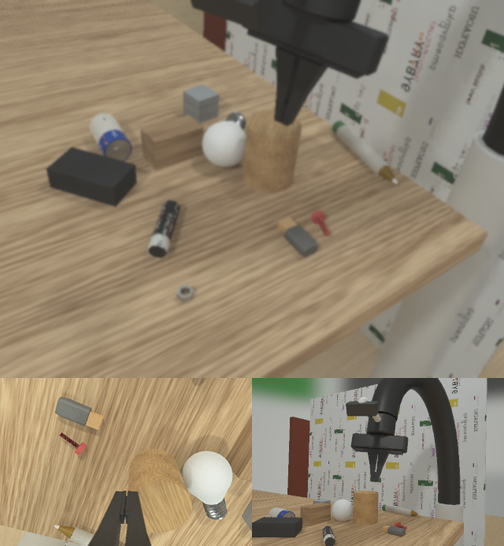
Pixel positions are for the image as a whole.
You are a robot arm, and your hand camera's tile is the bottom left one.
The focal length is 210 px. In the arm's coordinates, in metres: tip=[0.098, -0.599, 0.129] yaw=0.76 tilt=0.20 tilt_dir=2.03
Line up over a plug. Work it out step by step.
Plug: pixel (77, 413)
Going straight down, the gripper lands at: (129, 442)
Gap right in the image ≈ -0.051 m
Gap up in the image ≈ 0.038 m
Image right, in the arm's axes = (cos(yaw), sin(yaw)) = (cos(0.76), sin(0.76)) = (0.725, 0.689)
Image up, in the arm's axes = (-sin(yaw), cos(yaw)) = (-0.689, 0.725)
Move = gap right × image right + gap up × image up = -0.051 × (0.725, 0.689) + 0.038 × (-0.689, 0.725) = (-0.063, -0.008) m
Target = tip + move = (0.098, -0.599) + (-0.063, -0.008) = (0.035, -0.607) m
Distance to move = √((-0.063)² + (-0.008)²) = 0.064 m
Lined up before the move (within 0.02 m)? 0.064 ≥ 0.02, so no
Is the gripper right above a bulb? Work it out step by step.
Bulb: pixel (208, 481)
Going straight down, the gripper lands at: (129, 442)
Gap right in the image ≈ 0.079 m
Gap up in the image ≈ -0.023 m
Image right, in the arm's axes = (cos(yaw), sin(yaw)) = (cos(0.76), sin(0.76)) = (0.725, 0.689)
Image up, in the arm's axes = (-sin(yaw), cos(yaw)) = (-0.689, 0.725)
Move = gap right × image right + gap up × image up = 0.079 × (0.725, 0.689) + (-0.023) × (-0.689, 0.725) = (0.073, 0.038) m
Target = tip + move = (0.098, -0.599) + (0.073, 0.038) = (0.171, -0.561) m
Distance to move = √(0.073² + 0.038²) = 0.082 m
Lined up (within 0.02 m)? 0.082 ≥ 0.02, so no
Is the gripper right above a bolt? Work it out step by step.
Bolt: pixel (74, 444)
Going straight down, the gripper lands at: (129, 442)
Gap right in the image ≈ -0.060 m
Gap up in the image ≈ 0.002 m
Image right, in the arm's axes = (cos(yaw), sin(yaw)) = (cos(0.76), sin(0.76)) = (0.725, 0.689)
Image up, in the arm's axes = (-sin(yaw), cos(yaw)) = (-0.689, 0.725)
Move = gap right × image right + gap up × image up = -0.060 × (0.725, 0.689) + 0.002 × (-0.689, 0.725) = (-0.045, -0.040) m
Target = tip + move = (0.098, -0.599) + (-0.045, -0.040) = (0.053, -0.639) m
Distance to move = √((-0.045)² + (-0.040)²) = 0.060 m
Lined up (within 0.02 m)? 0.060 ≥ 0.02, so no
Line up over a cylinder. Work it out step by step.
Cylinder: pixel (160, 490)
Going straight down, the gripper lands at: (129, 442)
Gap right in the image ≈ 0.029 m
Gap up in the image ≈ -0.018 m
Image right, in the arm's axes = (cos(yaw), sin(yaw)) = (cos(0.76), sin(0.76)) = (0.725, 0.689)
Image up, in the arm's axes = (-sin(yaw), cos(yaw)) = (-0.689, 0.725)
Move = gap right × image right + gap up × image up = 0.029 × (0.725, 0.689) + (-0.018) × (-0.689, 0.725) = (0.033, 0.007) m
Target = tip + move = (0.098, -0.599) + (0.033, 0.007) = (0.131, -0.592) m
Distance to move = √(0.033² + 0.007²) = 0.034 m
Lined up before the move (within 0.02 m)? 0.034 ≥ 0.02, so no
